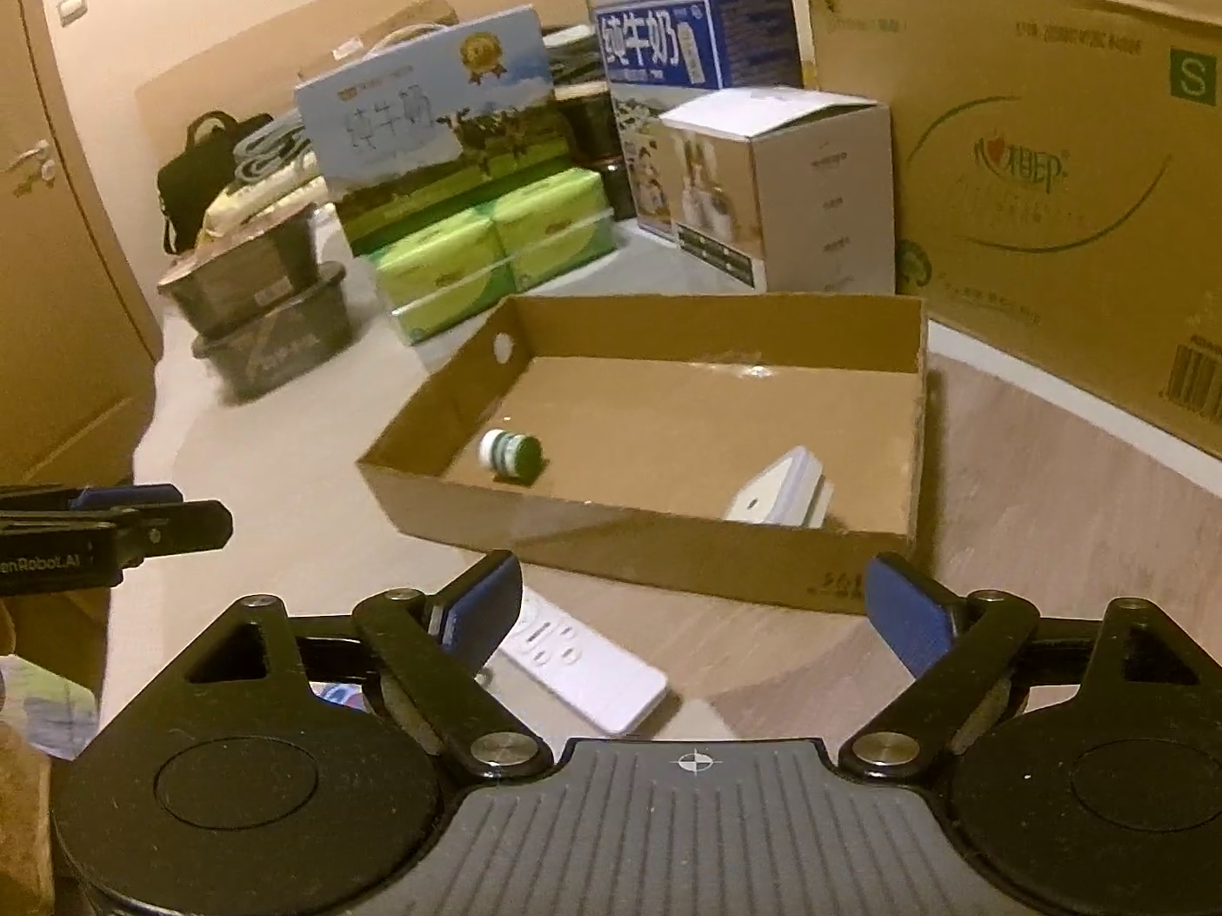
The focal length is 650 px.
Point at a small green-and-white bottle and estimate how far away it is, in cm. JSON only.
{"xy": [511, 454], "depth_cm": 42.1}
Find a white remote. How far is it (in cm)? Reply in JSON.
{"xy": [579, 661], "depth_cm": 29.8}
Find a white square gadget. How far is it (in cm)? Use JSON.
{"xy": [784, 496], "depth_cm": 31.4}
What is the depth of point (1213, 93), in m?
0.234
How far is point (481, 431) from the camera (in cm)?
49.1
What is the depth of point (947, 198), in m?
0.438
